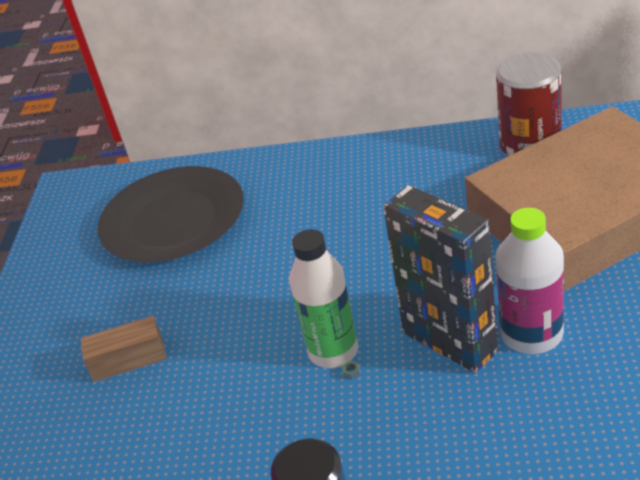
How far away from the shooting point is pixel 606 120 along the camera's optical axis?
3.583 ft

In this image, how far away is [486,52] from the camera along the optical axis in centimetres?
156.2

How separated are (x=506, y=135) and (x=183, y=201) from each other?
40.4cm

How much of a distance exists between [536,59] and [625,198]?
0.712ft

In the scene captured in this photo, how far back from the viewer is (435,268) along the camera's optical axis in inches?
33.72

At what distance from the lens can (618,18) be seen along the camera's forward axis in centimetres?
151.6

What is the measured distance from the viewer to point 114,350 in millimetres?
969

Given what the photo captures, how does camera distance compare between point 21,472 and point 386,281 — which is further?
point 386,281

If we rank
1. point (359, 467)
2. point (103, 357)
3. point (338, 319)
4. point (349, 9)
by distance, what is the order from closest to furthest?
point (359, 467) < point (338, 319) < point (103, 357) < point (349, 9)

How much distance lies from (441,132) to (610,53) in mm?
493

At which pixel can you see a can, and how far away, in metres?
(528,100), 1.085 metres

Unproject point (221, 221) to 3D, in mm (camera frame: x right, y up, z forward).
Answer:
(-118, 22, 1138)

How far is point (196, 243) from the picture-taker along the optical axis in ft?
3.651

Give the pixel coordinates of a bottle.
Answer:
[530,285]

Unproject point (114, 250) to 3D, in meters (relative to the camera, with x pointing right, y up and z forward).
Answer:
(-0.242, -0.012, 1.124)

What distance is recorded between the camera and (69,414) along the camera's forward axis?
959 millimetres

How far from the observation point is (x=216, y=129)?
65.95 inches

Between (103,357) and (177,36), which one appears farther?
(177,36)

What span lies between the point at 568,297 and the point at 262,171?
1.436ft
